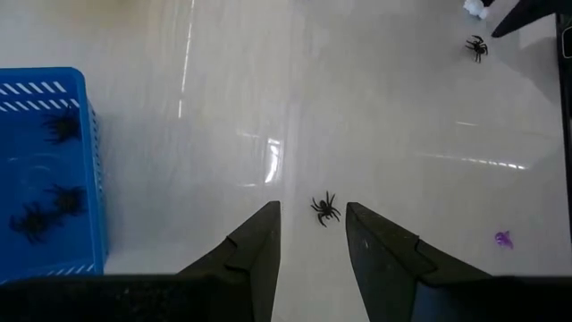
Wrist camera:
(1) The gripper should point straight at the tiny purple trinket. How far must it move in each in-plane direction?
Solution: 25.1 cm to the right, then 14.7 cm down
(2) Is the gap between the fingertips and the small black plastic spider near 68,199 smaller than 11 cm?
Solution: no
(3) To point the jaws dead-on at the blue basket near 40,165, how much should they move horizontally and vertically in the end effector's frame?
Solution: 20.9 cm to the left, then 2.4 cm down
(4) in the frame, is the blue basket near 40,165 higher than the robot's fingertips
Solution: yes
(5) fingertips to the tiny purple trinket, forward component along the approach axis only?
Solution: 20.2 cm
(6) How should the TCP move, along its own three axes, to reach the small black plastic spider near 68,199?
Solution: 18.9 cm to the left, then 5.1 cm down, then 11.1 cm forward
